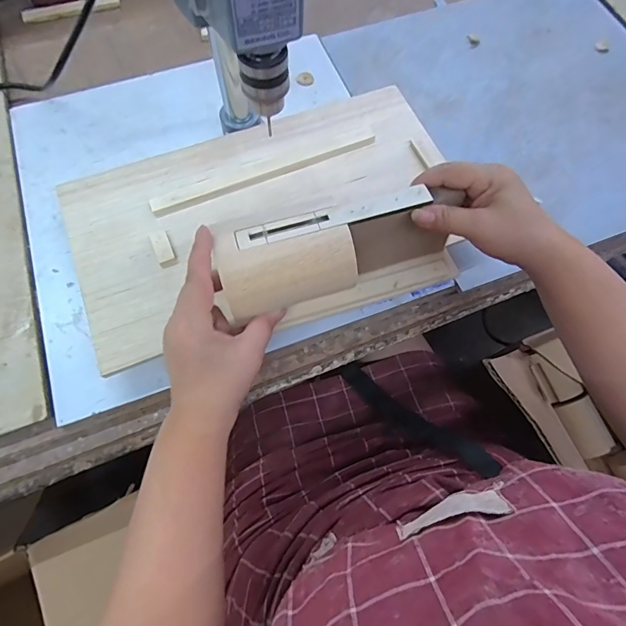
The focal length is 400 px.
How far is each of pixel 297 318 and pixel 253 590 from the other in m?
0.23

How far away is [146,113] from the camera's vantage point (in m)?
0.49

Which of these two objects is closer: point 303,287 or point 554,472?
point 554,472

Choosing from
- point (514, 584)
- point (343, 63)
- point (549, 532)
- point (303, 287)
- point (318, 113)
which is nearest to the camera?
point (514, 584)

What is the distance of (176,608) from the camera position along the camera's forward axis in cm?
23.8

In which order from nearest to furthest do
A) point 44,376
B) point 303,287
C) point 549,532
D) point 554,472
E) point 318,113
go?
point 549,532 → point 554,472 → point 303,287 → point 44,376 → point 318,113

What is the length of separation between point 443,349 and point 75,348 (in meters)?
0.70

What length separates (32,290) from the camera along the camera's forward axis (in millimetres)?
400

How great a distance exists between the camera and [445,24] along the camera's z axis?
1.771 feet

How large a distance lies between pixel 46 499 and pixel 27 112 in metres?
0.76

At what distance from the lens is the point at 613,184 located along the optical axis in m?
0.46

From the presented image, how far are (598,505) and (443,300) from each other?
0.25m

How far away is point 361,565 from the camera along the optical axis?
213 mm

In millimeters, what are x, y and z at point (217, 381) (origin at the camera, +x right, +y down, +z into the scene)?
(-65, 46, 274)

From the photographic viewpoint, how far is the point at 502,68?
1.735 feet

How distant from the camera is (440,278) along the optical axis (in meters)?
0.36

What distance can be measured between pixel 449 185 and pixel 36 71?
1.791 feet

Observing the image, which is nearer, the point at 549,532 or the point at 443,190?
the point at 549,532

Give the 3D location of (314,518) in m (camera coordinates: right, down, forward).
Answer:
(0.001, 0.179, 0.352)

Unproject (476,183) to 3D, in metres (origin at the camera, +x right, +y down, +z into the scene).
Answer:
(0.120, -0.095, 0.297)

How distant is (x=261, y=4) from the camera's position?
0.21 m

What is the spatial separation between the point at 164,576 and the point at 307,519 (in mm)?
146

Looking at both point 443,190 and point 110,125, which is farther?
point 110,125
